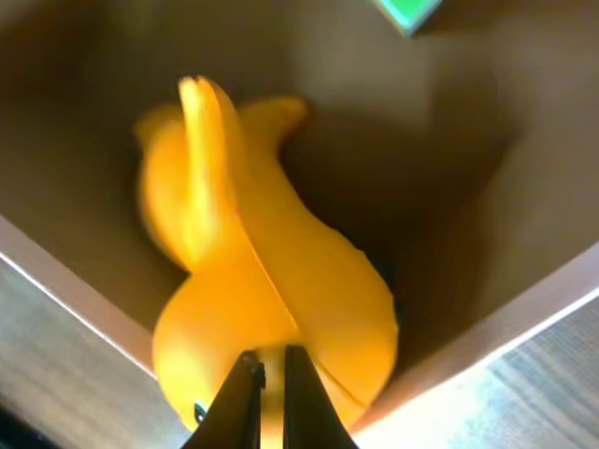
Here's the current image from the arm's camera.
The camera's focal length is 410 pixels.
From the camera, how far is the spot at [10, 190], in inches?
5.3 in
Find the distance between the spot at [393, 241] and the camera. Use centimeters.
20.4 cm
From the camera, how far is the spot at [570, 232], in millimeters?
107 mm
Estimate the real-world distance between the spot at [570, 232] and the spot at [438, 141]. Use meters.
0.086 m
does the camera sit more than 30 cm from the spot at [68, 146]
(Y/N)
N
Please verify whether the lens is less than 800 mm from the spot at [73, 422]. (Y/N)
Y
